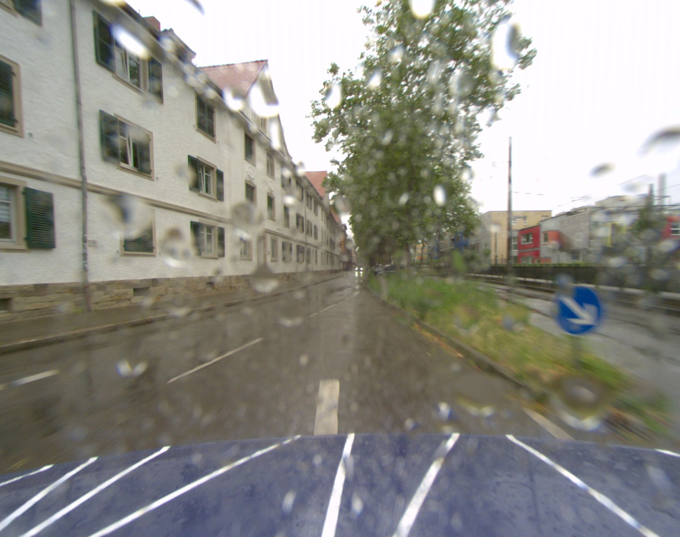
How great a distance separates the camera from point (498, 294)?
7785 mm

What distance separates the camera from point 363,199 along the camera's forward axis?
2731 cm

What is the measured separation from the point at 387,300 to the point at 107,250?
31.1 ft

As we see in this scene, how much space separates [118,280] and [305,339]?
7.82m

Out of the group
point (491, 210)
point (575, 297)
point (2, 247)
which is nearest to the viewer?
point (575, 297)

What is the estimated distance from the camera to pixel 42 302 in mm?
8593

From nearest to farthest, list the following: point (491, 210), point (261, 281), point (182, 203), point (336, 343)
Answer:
point (336, 343)
point (182, 203)
point (261, 281)
point (491, 210)

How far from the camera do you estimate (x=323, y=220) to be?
42.1 m

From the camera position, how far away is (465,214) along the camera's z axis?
44339 millimetres

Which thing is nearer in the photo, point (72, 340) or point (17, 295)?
point (72, 340)

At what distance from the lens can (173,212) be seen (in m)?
13.2

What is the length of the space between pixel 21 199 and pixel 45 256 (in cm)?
150

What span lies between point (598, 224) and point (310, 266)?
34821mm

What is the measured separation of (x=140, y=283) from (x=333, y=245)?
45939 mm

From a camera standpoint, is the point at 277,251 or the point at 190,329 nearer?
the point at 190,329

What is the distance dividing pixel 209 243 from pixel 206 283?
2.27 metres

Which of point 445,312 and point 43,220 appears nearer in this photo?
point 445,312

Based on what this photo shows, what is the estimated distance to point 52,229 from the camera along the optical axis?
8.87 metres

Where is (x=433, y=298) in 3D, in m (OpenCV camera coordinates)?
(2.29, 0.74, 7.36)

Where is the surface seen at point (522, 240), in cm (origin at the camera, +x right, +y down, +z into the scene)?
(2980, -445, 4906)

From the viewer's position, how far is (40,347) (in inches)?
248

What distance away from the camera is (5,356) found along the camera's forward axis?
580 cm

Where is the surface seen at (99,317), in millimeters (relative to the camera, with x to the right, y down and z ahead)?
(-6925, 1431, 9209)
